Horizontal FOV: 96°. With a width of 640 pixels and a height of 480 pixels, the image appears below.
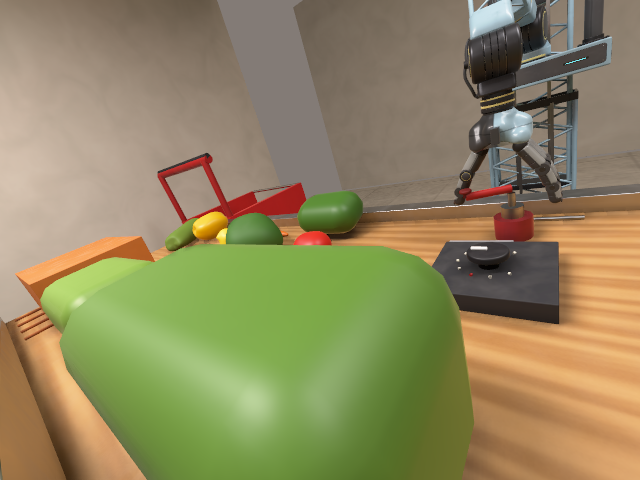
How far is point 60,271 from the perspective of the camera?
0.923 metres

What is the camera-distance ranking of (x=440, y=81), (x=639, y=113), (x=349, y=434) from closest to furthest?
(x=349, y=434) → (x=639, y=113) → (x=440, y=81)

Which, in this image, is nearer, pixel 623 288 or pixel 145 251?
pixel 623 288

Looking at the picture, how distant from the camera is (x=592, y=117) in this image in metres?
3.365

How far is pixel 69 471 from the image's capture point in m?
0.424

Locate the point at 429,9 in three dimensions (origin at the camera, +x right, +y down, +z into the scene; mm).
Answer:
(1444, -3039, 3786)

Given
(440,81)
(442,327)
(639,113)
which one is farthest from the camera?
(440,81)

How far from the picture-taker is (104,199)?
8.634 feet

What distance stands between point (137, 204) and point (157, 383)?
3.179m

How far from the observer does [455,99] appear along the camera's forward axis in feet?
13.334

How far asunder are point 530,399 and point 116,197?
326.0cm

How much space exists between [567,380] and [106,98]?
354.8 cm

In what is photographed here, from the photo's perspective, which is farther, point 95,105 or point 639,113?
point 639,113

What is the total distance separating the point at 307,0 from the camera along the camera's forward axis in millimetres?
4622

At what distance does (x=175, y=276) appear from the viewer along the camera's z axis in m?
0.340

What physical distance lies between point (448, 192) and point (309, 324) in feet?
13.334

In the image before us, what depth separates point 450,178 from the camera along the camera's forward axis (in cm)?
438.3

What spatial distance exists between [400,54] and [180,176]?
3542mm

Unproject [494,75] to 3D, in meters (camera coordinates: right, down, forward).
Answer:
(0.334, -0.315, 0.549)

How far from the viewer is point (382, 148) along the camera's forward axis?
5.000m

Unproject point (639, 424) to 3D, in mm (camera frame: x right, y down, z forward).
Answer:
(312, 180, 281)

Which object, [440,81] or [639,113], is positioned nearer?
[639,113]

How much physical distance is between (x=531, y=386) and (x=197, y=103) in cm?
383.1
